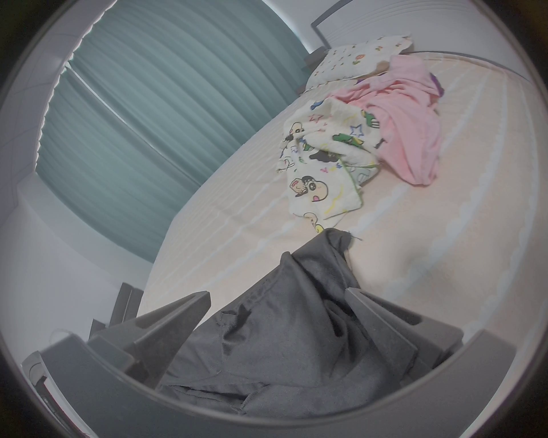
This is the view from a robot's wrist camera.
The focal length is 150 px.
**What's the depth of point (161, 285) in this frame? Answer in a sentence.**
The depth is 47.7 centimetres.

**What depth would a depth sensor at the camera report for point (146, 153)? Tell me briefly.**
Somewhere near 109.7 centimetres.

**Range to point (187, 331)? Tell me briefly.**
Roughly 6.0 centimetres.

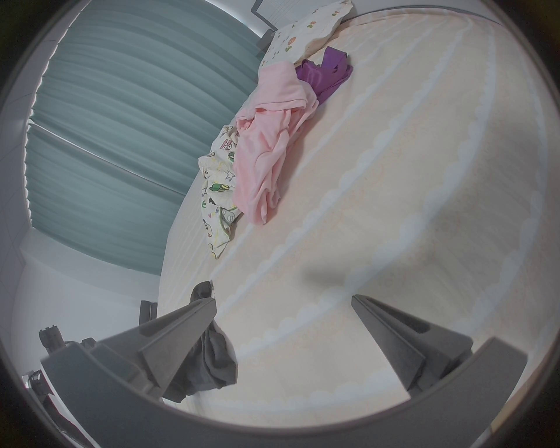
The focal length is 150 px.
**What's the depth of point (326, 137) in this frame? Answer in a sentence.**
The depth is 18.5 centimetres.

**What depth would a depth sensor at the camera report for point (166, 214)? Tell me briefly.**
Somewhere near 153.6 centimetres.

**Range to point (262, 320)? Tell me briefly.**
Roughly 15.8 centimetres.

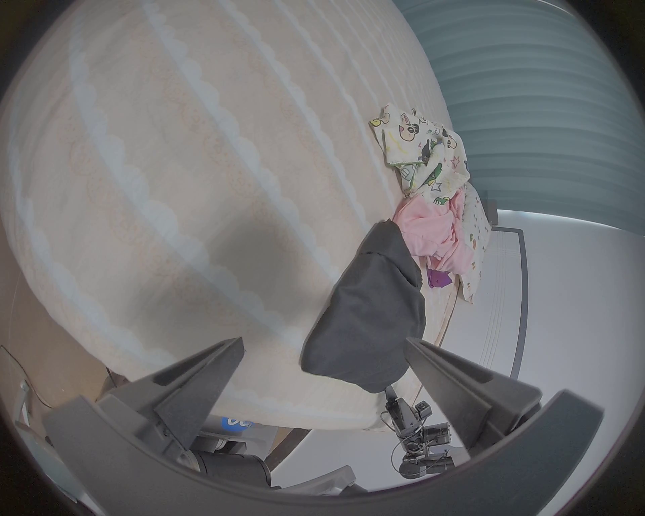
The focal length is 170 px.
**What's the depth of point (409, 284) in this frame? Answer in a sentence.**
The depth is 22.7 centimetres.

**What depth would a depth sensor at the camera report for point (325, 204)? Tell me briefly.**
Somewhere near 16.6 centimetres.

**Range to point (392, 374)? Tell me briefly.**
Roughly 27.3 centimetres.

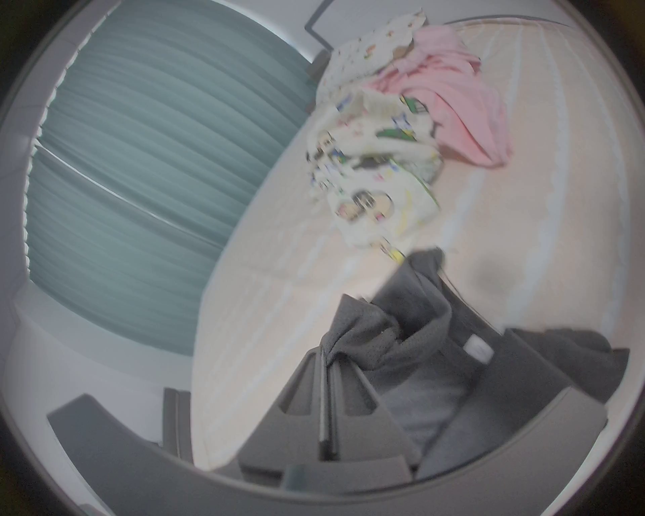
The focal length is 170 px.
**What's the depth of point (190, 332) in this frame? Answer in a sentence.**
The depth is 159.2 centimetres.

**What depth would a depth sensor at the camera report for point (271, 295)? Tell me briefly.**
Somewhere near 32.2 centimetres.

**Range to point (337, 135)? Tell me briefly.**
Roughly 21.6 centimetres.

